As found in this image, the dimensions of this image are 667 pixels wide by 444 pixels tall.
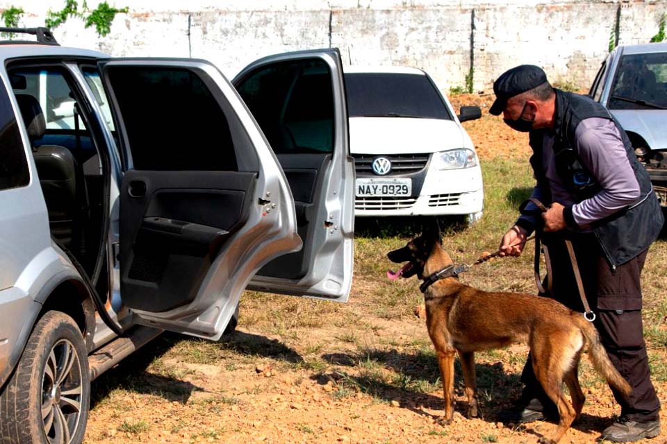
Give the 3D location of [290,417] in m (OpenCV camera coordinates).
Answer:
(-0.23, 1.06, 4.22)

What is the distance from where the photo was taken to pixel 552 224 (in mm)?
3809

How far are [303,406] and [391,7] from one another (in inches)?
612

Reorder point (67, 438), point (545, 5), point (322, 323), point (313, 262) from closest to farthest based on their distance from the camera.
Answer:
1. point (67, 438)
2. point (313, 262)
3. point (322, 323)
4. point (545, 5)

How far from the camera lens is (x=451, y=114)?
8.86m

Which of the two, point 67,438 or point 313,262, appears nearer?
point 67,438

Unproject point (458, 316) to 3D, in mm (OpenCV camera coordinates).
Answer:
(667, 504, 4156)

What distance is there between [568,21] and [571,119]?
14563mm

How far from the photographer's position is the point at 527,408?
4184 mm

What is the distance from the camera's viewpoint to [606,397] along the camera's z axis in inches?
176

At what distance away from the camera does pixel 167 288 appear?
12.7 ft

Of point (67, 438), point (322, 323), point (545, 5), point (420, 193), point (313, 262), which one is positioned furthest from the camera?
point (545, 5)

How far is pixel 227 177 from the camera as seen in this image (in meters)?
3.78

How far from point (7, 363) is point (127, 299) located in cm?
98

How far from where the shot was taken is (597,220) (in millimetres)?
3682

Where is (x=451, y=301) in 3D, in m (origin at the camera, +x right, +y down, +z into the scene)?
(0.64, 0.43, 4.25)

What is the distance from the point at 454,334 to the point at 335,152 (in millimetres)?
1274

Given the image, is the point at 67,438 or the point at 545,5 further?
the point at 545,5

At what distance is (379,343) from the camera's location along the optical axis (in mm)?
5395

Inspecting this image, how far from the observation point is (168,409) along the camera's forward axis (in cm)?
431

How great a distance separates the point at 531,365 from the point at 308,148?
5.94 ft

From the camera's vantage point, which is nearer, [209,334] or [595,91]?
[209,334]

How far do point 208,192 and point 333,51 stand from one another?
130 cm
